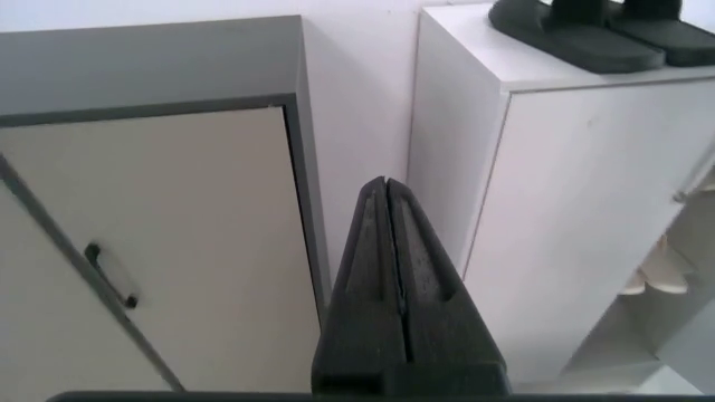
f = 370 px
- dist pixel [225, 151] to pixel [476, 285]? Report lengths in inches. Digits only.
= 10.9
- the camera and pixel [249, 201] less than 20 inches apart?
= yes
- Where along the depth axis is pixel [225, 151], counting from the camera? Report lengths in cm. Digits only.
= 24.6
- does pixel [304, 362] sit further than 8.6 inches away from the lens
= yes
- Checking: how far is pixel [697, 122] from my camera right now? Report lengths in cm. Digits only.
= 26.6
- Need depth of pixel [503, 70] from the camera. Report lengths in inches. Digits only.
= 9.8
